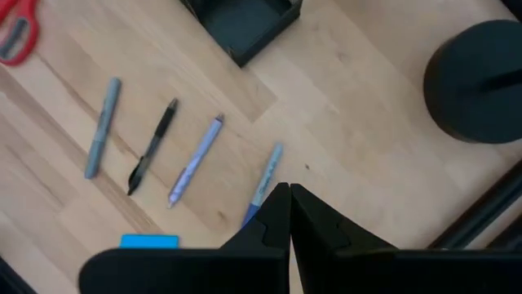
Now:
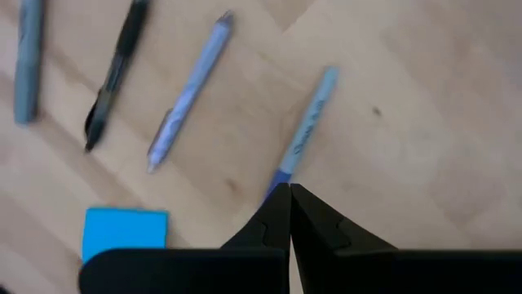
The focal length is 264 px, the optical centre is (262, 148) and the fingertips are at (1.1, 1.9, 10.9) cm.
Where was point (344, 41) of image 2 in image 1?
[285, 129]
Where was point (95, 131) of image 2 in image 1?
[135, 182]
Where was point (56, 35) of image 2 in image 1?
[118, 125]
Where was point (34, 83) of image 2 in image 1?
[100, 153]
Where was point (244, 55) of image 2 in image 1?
[229, 137]
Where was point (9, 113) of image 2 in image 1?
[79, 172]
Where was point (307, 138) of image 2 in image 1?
[267, 184]
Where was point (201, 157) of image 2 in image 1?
[202, 197]
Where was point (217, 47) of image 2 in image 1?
[214, 132]
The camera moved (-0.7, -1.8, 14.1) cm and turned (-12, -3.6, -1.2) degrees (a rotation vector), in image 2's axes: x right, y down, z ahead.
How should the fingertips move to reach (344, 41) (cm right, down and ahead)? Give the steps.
Match in image 1: (285, 129)
Lens distortion: small
Corrected for the turn = (285, 129) rotated by (12, 3.6, 1.2) degrees = (304, 72)
Shift in x = 304 - 344 = -40 px
Pixels from centre = 304 - 262 = 42 px
Depth = (focal length * move right - pixels from centre * move ahead) / shift = (264 * (-0.7) - 42 * 14.1) / (-40) = (-184.8 - 592.2) / (-40) = -777 / (-40) = 19.4 cm
Right of the camera = (x - centre x) * depth / focal length = (344 - 262) * 19.4 / 264 = 6.0 cm
Down from the camera = (y - centre y) * depth / focal length = (41 - 148) * 19.4 / 264 = -7.9 cm
From the fingertips = (right, down, depth) - fingertips = (6.0, -7.9, 19.4) - (1.1, 1.9, 10.9) = (4.9, -9.8, 8.5) cm
Between the fingers? no
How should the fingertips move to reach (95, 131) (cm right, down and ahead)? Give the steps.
Match in image 1: (135, 182)
Lens distortion: small
Corrected for the turn = (135, 182) rotated by (12, 3.6, 1.2) degrees = (155, 124)
Shift in x = 155 - 95 = 60 px
Pixels from centre = 155 - 262 = -107 px
Depth = (focal length * move right - pixels from centre * move ahead) / shift = (264 * (-0.7) - (-107) * 14.1) / 60 = (-184.8 - (-1508.7)) / 60 = 1323.9 / 60 = 22.1 cm
Right of the camera = (x - centre x) * depth / focal length = (95 - 262) * 22.1 / 264 = -14.0 cm
Down from the camera = (y - centre y) * depth / focal length = (131 - 148) * 22.1 / 264 = -1.4 cm
From the fingertips = (right, down, depth) - fingertips = (-14.0, -1.4, 22.1) - (1.1, 1.9, 10.9) = (-15.1, -3.3, 11.2) cm
Between the fingers? no
